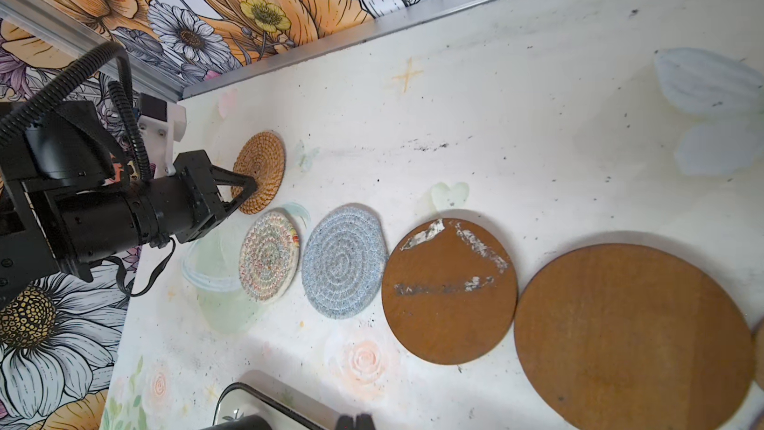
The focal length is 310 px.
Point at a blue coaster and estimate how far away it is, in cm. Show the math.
Location: (345, 255)
Endpoints: (330, 317), (356, 207)
Apparent size = √((356 - 330)² + (317 - 207)²) = 113 px
Actual size ≈ 10.8 cm
Depth = focal length · actual size / apparent size = 310 · 10.8 / 113 = 29.6 cm
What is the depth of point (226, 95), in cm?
52.4
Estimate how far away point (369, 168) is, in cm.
33.0
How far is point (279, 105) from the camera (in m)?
0.44
